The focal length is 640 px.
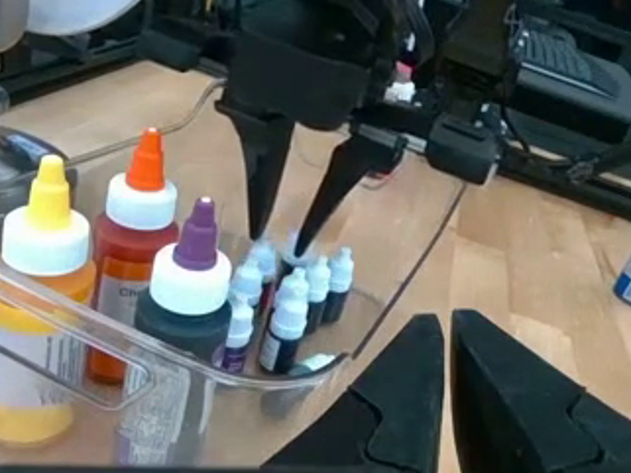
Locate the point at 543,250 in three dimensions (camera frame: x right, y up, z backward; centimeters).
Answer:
(21.7, -1.3, -58.5)

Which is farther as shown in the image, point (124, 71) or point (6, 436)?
point (124, 71)

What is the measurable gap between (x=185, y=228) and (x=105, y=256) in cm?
5.9

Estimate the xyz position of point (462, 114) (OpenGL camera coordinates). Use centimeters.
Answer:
(7.1, 5.9, -29.9)

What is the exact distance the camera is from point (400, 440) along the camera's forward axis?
0.062 metres

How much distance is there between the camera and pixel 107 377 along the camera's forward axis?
224mm

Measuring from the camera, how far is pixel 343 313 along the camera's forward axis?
410 mm

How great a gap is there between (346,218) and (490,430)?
459 millimetres

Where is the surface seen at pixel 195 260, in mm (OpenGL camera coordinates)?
(-40, -8, -224)

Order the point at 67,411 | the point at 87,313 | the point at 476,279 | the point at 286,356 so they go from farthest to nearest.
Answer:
the point at 476,279 → the point at 286,356 → the point at 67,411 → the point at 87,313

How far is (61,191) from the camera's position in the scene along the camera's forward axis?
0.227 meters

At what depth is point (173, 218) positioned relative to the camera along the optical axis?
0.904 ft

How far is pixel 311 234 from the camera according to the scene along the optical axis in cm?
33.8

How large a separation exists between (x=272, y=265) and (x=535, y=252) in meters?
0.339

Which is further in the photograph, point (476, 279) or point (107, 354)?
point (476, 279)

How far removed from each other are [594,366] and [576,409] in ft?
1.353

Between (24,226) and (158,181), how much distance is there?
0.184 feet

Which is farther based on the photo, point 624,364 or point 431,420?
point 624,364

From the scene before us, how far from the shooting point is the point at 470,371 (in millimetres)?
84

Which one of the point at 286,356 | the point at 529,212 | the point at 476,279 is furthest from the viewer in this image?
the point at 529,212

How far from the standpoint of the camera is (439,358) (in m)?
0.084

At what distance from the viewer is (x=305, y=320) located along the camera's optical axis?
1.072ft

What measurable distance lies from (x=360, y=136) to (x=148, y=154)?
0.100m
